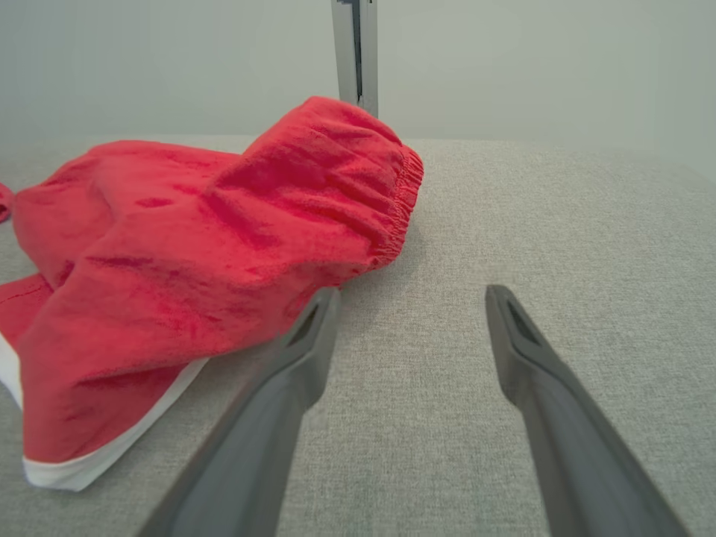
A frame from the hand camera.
Compare the depth of point (582, 36) and point (112, 162). Which is farther? Tell me briefly. Probably point (582, 36).
Compare the depth of point (344, 394) and point (424, 303). Which is farther? Tell me briefly. Probably point (424, 303).
Compare the depth of point (527, 249) and point (214, 182). Which is farther? Tell me briefly. Probably point (527, 249).
How far would I have to move to get from point (214, 182) to point (527, 249) in a straight line in centimeters? Tell me briefly. Around 20.6 cm, point to point.
Determine whether point (404, 203) is located at a distance greater than 40 cm from the camera. Write 1 for yes and 0 for no. 0
Length of the straight line joining point (404, 203) and point (582, 36) in centimeters? Tell me briefly. Looks like 68.6 cm.
